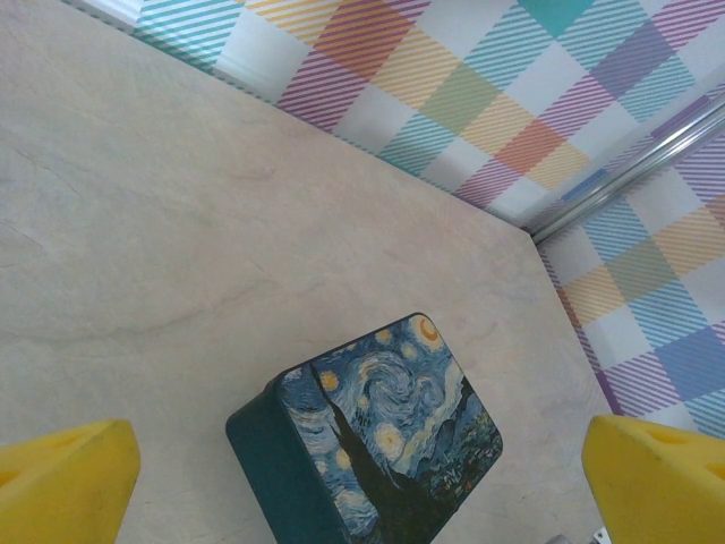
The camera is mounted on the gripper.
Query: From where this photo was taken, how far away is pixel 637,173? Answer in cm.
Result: 77.9 centimetres
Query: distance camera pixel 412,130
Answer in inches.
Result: 25.7 inches
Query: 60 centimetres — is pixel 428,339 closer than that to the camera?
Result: Yep
